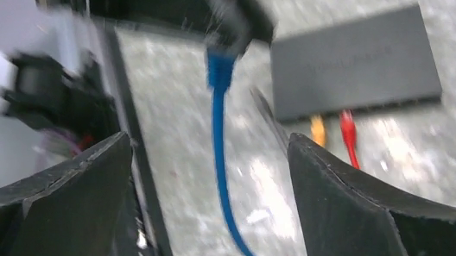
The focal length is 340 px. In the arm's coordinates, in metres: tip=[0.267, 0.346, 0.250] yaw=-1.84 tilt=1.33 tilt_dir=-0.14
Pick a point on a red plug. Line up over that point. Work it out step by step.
Red plug: at (347, 121)
Going straight down, the gripper lands at: (327, 202)
Error right in the image ≈ 0.033 m
Error up in the image ≈ 0.075 m
Image right, in the arm's axes = (cos(yaw), sin(yaw)) = (cos(-1.84), sin(-1.84)) = (-0.266, -0.964)
Image up, in the arm's axes = (-sin(yaw), cos(yaw)) = (0.964, -0.266)
Move = error right × image right + error up × image up = 0.033 × (-0.266, -0.964) + 0.075 × (0.964, -0.266) = (0.064, -0.052) m
Goal = tip + move = (0.267, 0.346) + (0.064, -0.052) = (0.331, 0.294) m
Length of the move = √(0.064² + (-0.052)²) = 0.082 m
Lined up before moving (within 0.02 m)? 0.082 ≥ 0.02, so no
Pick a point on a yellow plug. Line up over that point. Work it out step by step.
Yellow plug: at (316, 121)
Going straight down, the gripper lands at: (327, 202)
Error right in the image ≈ 0.002 m
Error up in the image ≈ 0.079 m
Image right, in the arm's axes = (cos(yaw), sin(yaw)) = (cos(-1.84), sin(-1.84)) = (-0.266, -0.964)
Image up, in the arm's axes = (-sin(yaw), cos(yaw)) = (0.964, -0.266)
Move = error right × image right + error up × image up = 0.002 × (-0.266, -0.964) + 0.079 × (0.964, -0.266) = (0.076, -0.023) m
Goal = tip + move = (0.267, 0.346) + (0.076, -0.023) = (0.343, 0.323) m
Length of the move = √(0.076² + (-0.023)²) = 0.079 m
Lined up before moving (within 0.02 m)? 0.079 ≥ 0.02, so no
